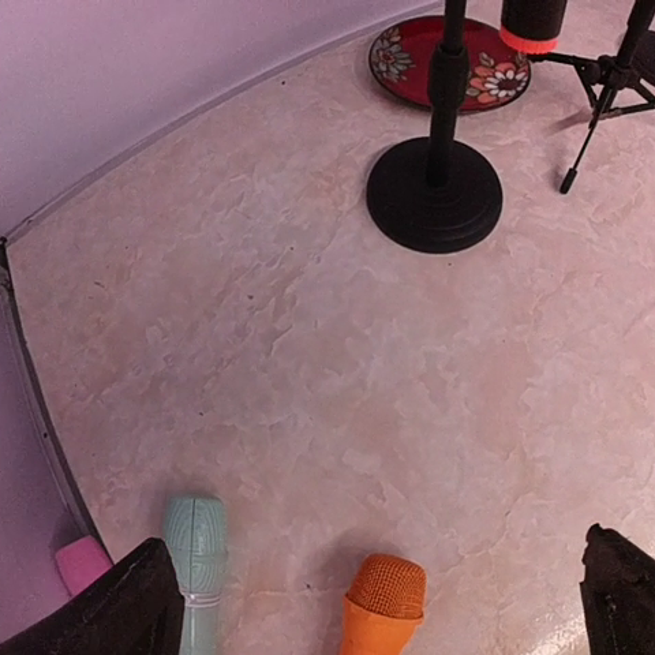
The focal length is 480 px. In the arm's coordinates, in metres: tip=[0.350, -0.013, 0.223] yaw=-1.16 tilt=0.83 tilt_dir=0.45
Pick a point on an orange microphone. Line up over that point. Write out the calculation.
Orange microphone: at (386, 594)
Spot straight below the gripper: (393, 528)
Offset right in the picture ≈ -0.004 m
Offset up in the picture ≈ -0.036 m
Picture right, in the arm's axes = (cos(yaw), sin(yaw)) = (cos(-1.16), sin(-1.16)) = (0.399, -0.917)
Picture up, in the arm's axes = (-sin(yaw), cos(yaw)) = (0.917, 0.399)
Move = offset right × picture right + offset up × picture up = -0.004 × (0.399, -0.917) + (-0.036) × (0.917, 0.399) = (-0.035, -0.011) m
Target = tip + move = (0.350, -0.013) + (-0.035, -0.011) = (0.315, -0.024) m
Distance to move = √((-0.035)² + (-0.011)²) = 0.037 m
Already lined up (within 0.02 m)? 0.037 ≥ 0.02, so no
